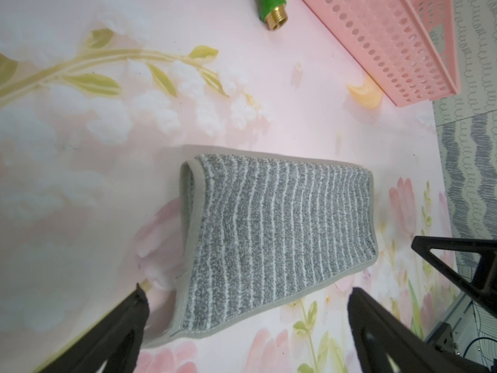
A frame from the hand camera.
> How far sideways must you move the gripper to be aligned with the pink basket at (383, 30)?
178 mm to the right
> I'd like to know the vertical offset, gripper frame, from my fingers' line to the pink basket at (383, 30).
131 mm up
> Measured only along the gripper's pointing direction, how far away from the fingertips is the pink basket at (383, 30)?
269 mm
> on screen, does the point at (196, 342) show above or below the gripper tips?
below
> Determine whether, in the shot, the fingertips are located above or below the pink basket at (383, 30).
below
